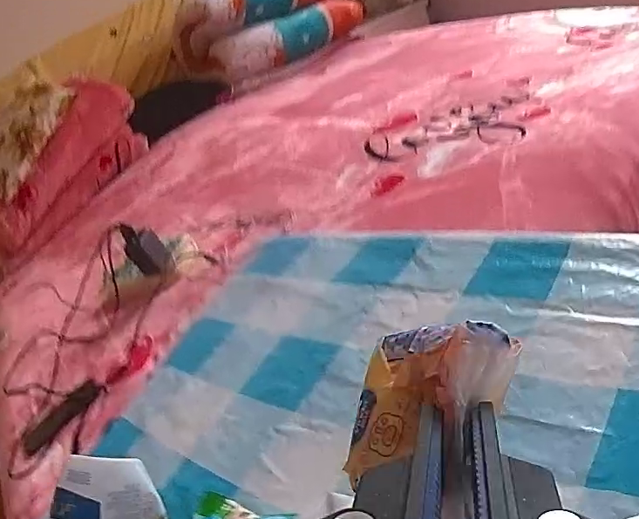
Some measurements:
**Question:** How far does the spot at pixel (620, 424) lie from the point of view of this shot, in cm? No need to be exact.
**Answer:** 20

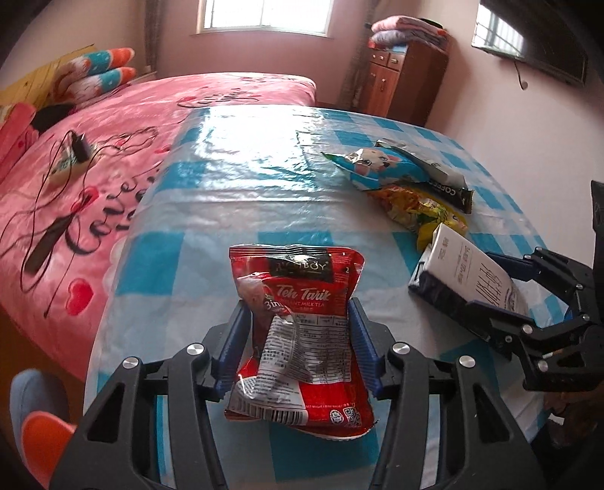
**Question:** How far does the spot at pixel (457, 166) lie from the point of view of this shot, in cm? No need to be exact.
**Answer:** 34

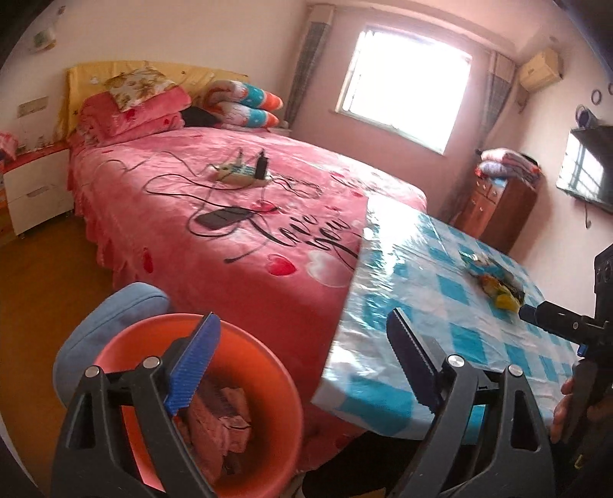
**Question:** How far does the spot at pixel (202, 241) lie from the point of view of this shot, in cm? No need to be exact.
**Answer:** 40

